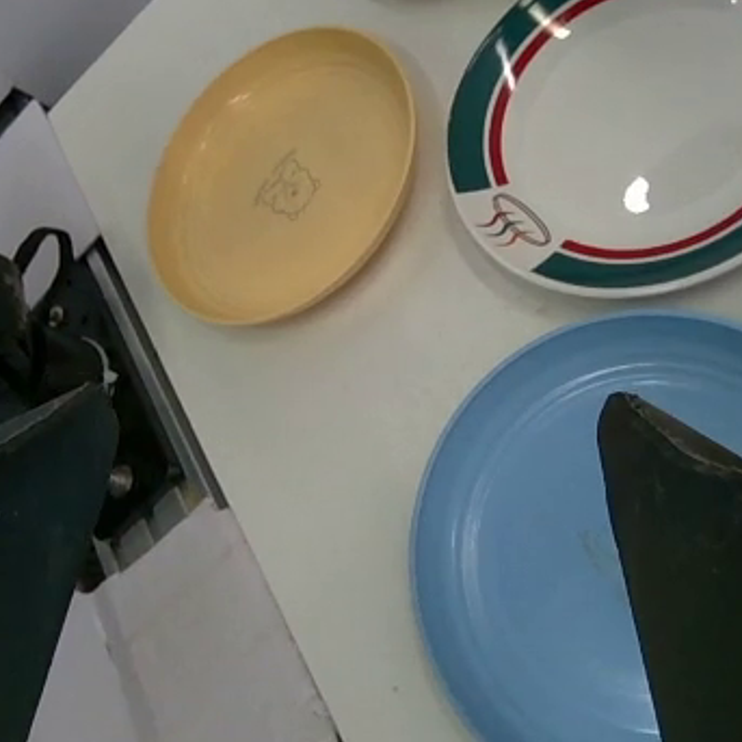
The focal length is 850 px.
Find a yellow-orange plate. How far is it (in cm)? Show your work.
Pixel: (282, 180)
Edges: (193, 313), (374, 41)
Size in pixels = sqrt((374 - 193)^2 + (313 - 41)^2) = 327 px
Real size ≈ 19.7 cm
Distance from the camera = focal length * real size / size in pixels = 850 * 19.7 / 327 = 51.2 cm
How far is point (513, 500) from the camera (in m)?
0.382
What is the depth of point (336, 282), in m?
0.464
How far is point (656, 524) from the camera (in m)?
0.121
